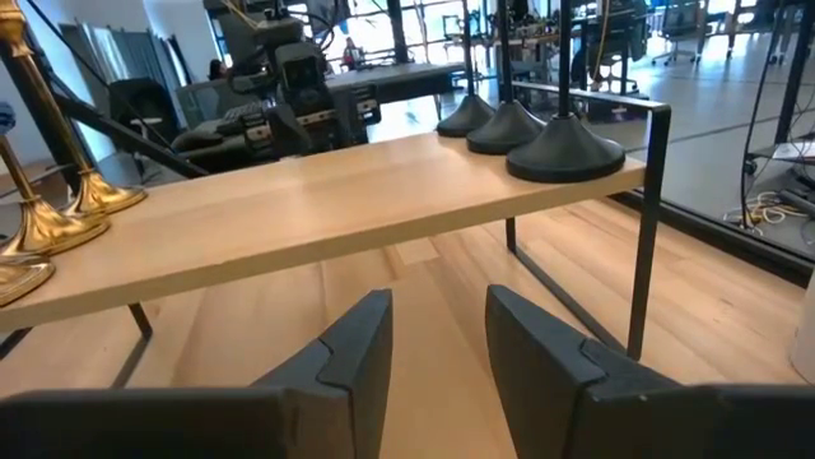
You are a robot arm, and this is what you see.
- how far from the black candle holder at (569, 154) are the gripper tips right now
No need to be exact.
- 16 centimetres
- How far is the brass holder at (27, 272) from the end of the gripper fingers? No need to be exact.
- 24 centimetres
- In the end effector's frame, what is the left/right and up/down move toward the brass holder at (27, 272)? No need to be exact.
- left: 21 centimetres, then down: 4 centimetres
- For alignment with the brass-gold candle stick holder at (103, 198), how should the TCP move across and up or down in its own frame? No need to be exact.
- left: 24 centimetres, then down: 3 centimetres
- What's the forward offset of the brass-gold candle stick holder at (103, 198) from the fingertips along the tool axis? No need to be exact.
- 21 centimetres
